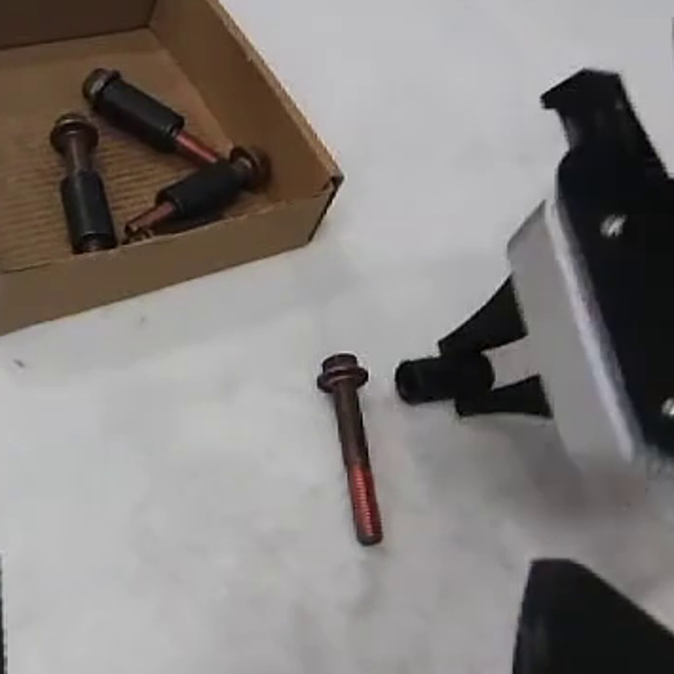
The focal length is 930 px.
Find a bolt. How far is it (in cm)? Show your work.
Position in the image: (340, 378)
Edge pixels: (340, 353), (358, 541)
Apparent size = √((358 - 340)² + (541 - 353)²) = 189 px
Physical size ≈ 7.3 cm
Distance = focal length · physical size / apparent size = 930 · 7.3 / 189 = 35.9 cm
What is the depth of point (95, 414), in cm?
33.8
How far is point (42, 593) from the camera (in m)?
0.298
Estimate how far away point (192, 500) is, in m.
0.329
